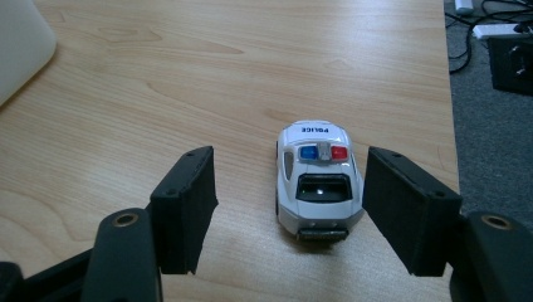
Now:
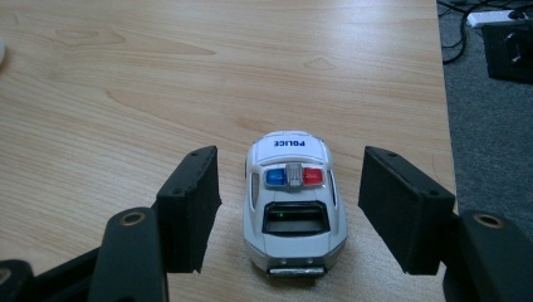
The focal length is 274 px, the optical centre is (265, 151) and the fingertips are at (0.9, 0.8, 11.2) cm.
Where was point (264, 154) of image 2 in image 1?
[294, 137]
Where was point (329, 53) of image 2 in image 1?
[347, 56]
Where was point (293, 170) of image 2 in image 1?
[323, 147]
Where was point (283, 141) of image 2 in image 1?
[309, 128]
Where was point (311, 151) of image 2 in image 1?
[334, 136]
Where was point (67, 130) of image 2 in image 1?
[113, 115]
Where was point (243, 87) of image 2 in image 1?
[269, 83]
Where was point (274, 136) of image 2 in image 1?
[301, 124]
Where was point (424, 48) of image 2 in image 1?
[432, 54]
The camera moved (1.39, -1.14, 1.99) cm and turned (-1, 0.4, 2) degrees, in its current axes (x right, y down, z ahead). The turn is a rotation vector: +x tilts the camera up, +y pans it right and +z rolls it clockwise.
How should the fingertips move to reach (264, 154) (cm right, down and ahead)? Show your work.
In image 1: (294, 137)
Lens distortion: small
Without the rotation = (294, 137) rotated by (1, -0.4, -2) degrees = (292, 131)
Parallax in x = 292 - 264 = 28 px
Pixels from centre = 292 - 265 = 27 px
Depth = (focal length × move right - pixels from centre × move ahead) / parallax = (274 × 1.39 - 27 × 1.99) / 28 = (380.86 - 53.73) / 28 = 327.13 / 28 = 11.7 cm
Right of the camera = (x - centre x) × depth / focal length = (264 - 265) × 11.7 / 274 = 0.0 cm
Down from the camera = (y - centre y) × depth / focal length = (154 - 151) × 11.7 / 274 = 0.1 cm
From the fingertips = (right, down, depth) - fingertips = (0.0, 0.1, 11.7) - (0.9, 0.8, 11.2) = (-0.9, -0.7, 0.5) cm
Would closing now pinch that exact spot? maybe
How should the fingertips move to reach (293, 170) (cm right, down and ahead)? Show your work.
In image 1: (323, 147)
Lens distortion: small
Without the rotation = (323, 147) rotated by (1, -0.4, -2) degrees = (321, 140)
Parallax in y = 140 - 170 = -30 px
Pixels from centre = 140 - 151 = -11 px
Depth = (focal length × move down - pixels from centre × move ahead) / parallax = (274 × (-1.14) - (-11) × 1.99) / (-30) = (-312.36 - (-21.89)) / (-30) = -290.47 / (-30) = 9.7 cm
Right of the camera = (x - centre x) × depth / focal length = (293 - 265) × 9.7 / 274 = 1.0 cm
Down from the camera = (y - centre y) × depth / focal length = (170 - 151) × 9.7 / 274 = 0.7 cm
From the fingertips = (right, down, depth) - fingertips = (1.0, 0.7, 9.7) - (0.9, 0.8, 11.2) = (0.1, -0.1, -1.5) cm
Would closing now pinch that exact spot? yes
